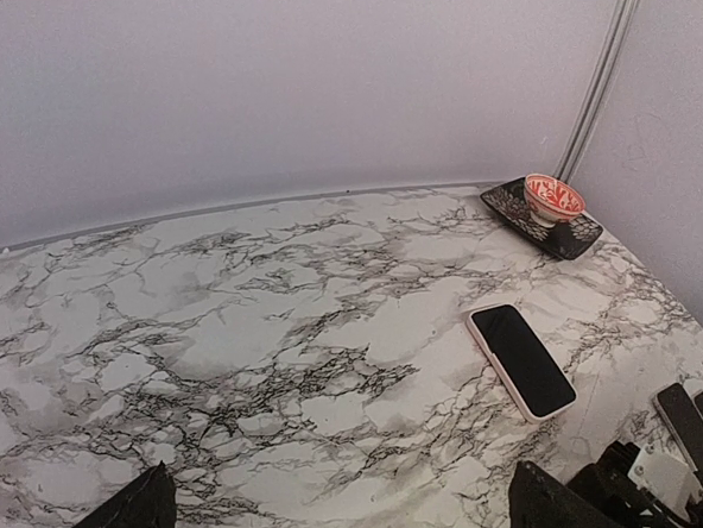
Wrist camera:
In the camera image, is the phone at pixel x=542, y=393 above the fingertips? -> Yes.
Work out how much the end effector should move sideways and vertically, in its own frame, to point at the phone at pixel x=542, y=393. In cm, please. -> Right: 21.1 cm, down: 16.9 cm.
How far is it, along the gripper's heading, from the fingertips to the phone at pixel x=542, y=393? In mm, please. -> ~227 mm.
